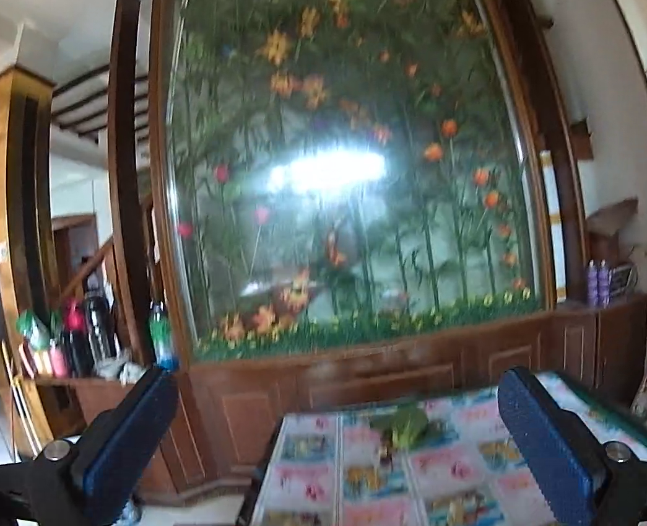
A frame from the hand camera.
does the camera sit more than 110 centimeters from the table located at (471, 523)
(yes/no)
no
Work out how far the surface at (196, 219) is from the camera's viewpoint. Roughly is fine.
Close to 164 centimeters.
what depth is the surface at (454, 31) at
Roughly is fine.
Approximately 160 centimeters.
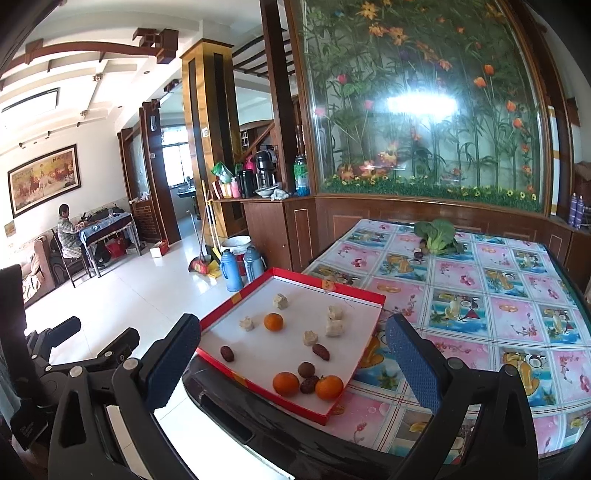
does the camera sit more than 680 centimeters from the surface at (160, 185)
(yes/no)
no
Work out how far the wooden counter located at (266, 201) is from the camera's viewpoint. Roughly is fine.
Close to 164 centimeters.
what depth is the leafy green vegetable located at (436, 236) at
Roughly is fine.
Approximately 52 centimeters.
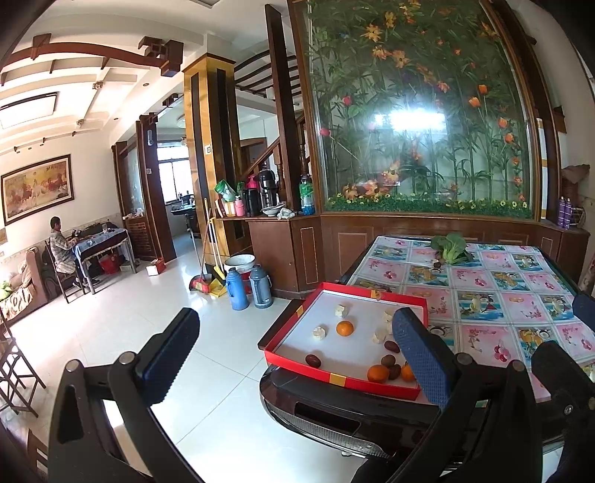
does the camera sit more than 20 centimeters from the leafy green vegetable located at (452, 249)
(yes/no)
yes
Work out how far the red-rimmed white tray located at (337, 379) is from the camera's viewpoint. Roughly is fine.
Close to 28 centimeters.
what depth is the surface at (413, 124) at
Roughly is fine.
Approximately 125 centimeters.
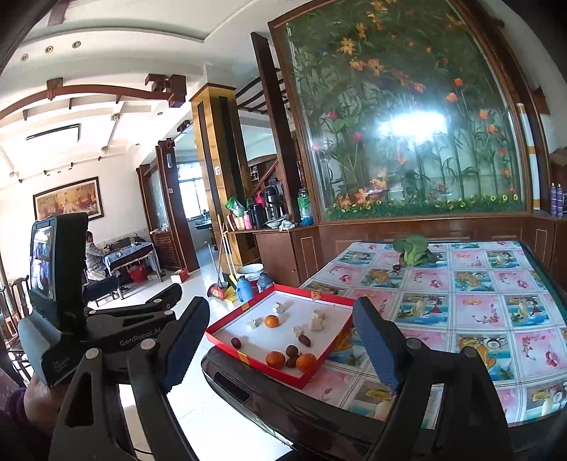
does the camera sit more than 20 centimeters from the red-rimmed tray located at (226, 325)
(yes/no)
yes
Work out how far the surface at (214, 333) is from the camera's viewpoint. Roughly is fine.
Close to 44 centimeters.
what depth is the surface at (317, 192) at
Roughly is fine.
Approximately 172 centimeters.
